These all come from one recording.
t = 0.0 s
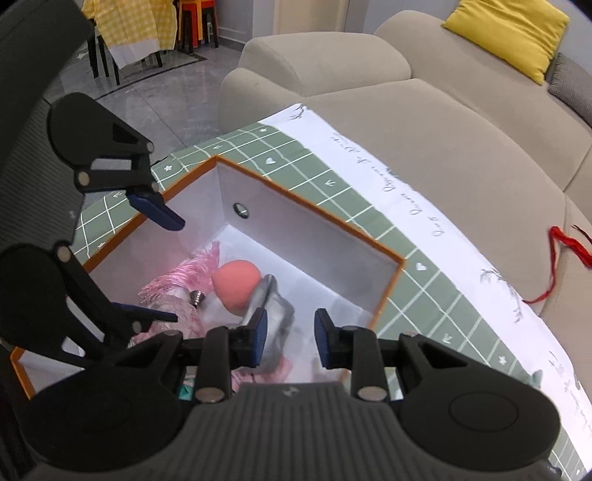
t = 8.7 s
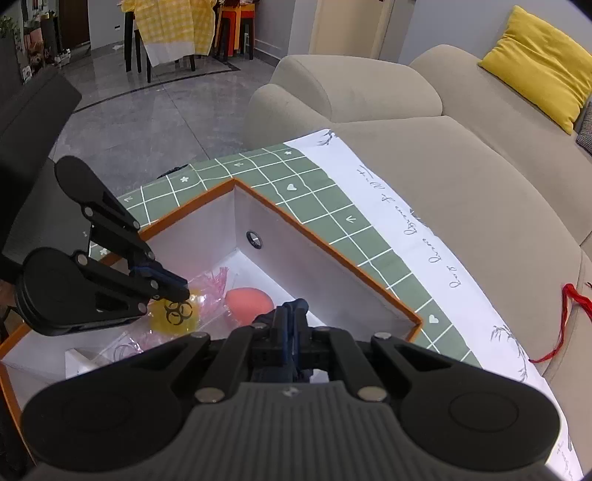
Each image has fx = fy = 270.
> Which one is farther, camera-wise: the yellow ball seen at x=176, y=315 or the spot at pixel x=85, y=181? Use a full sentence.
Of the yellow ball seen at x=176, y=315 and the spot at pixel x=85, y=181, the one sitting further away is the yellow ball seen at x=176, y=315.
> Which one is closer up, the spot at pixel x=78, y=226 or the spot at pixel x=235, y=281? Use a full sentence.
The spot at pixel x=78, y=226 and the spot at pixel x=235, y=281 differ in depth, and the closer of them is the spot at pixel x=78, y=226.
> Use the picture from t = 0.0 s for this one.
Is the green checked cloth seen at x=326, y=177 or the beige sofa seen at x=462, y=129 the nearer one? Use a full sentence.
Of the green checked cloth seen at x=326, y=177 and the beige sofa seen at x=462, y=129, the one in front from the camera's view is the green checked cloth.
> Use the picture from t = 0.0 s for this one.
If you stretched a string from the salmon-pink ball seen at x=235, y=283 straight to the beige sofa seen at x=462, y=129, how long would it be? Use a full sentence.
A straight line from the salmon-pink ball seen at x=235, y=283 to the beige sofa seen at x=462, y=129 would be 732 millimeters long.
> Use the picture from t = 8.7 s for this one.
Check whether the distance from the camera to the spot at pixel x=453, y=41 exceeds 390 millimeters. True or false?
true
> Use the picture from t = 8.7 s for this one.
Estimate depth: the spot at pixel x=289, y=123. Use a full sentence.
The spot at pixel x=289, y=123 has a depth from the camera of 668 millimeters.
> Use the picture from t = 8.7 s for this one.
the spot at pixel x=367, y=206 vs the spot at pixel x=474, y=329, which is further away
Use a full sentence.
Out of the spot at pixel x=367, y=206 and the spot at pixel x=474, y=329, the one further from the camera is the spot at pixel x=367, y=206.
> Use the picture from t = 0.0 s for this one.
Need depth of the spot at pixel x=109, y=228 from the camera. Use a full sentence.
The distance from the camera to the spot at pixel x=109, y=228 is 354 millimeters.
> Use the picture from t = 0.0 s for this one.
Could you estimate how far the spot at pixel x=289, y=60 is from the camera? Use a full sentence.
The spot at pixel x=289, y=60 appears at a camera distance of 636 millimeters.
